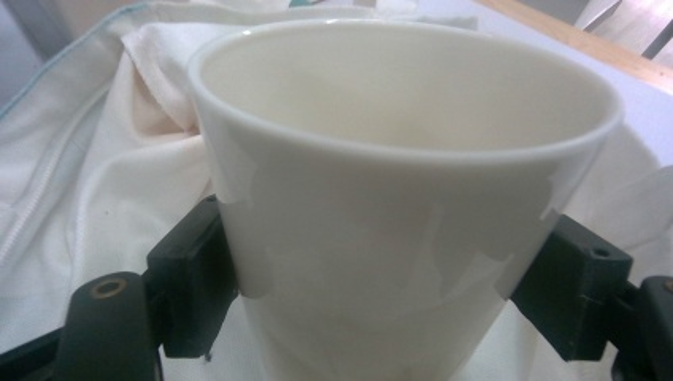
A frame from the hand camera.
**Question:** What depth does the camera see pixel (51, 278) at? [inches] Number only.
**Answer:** 6.6

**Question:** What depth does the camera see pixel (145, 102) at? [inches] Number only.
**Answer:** 6.2

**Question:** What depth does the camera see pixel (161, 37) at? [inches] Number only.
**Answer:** 6.0

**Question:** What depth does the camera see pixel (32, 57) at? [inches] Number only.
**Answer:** 10.5

